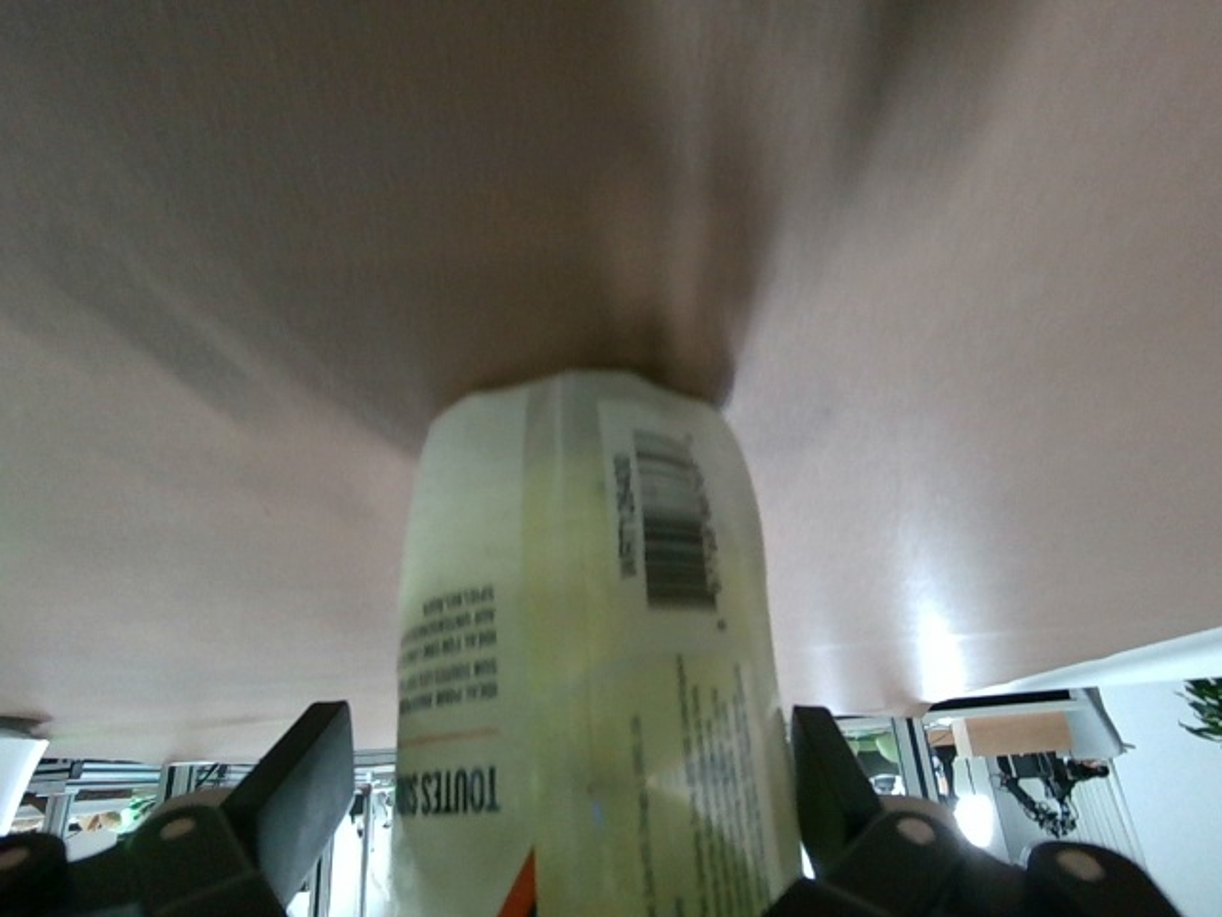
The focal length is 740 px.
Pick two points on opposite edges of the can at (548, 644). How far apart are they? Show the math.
True span: about 6.8 cm
Edge pixels: (400, 644), (772, 644)
Apparent span = 772 - 400 = 372 px
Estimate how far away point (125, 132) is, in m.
0.084
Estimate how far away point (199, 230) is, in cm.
9.9
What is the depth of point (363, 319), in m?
0.122
